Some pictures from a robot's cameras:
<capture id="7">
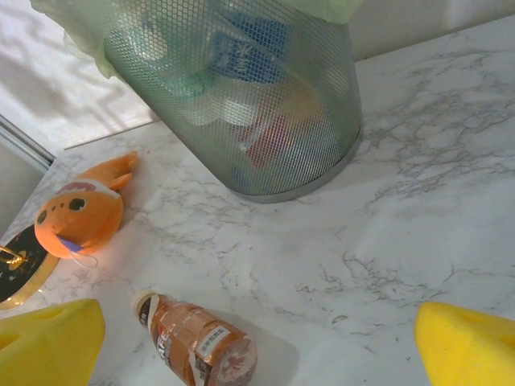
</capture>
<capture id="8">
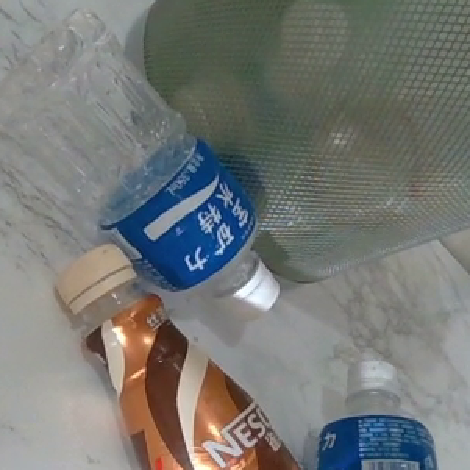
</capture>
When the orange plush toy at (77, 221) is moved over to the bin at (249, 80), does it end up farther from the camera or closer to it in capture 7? closer
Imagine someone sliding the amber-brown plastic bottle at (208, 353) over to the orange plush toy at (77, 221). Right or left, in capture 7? left
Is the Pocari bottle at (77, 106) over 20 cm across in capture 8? no
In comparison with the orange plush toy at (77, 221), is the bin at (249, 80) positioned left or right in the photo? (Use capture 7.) right
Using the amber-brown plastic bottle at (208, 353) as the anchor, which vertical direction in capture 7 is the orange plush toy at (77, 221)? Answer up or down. up
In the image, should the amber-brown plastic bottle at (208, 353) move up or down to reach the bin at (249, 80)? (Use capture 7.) up
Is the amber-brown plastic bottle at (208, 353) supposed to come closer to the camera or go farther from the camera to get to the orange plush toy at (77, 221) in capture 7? farther
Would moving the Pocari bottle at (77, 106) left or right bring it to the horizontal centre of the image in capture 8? right
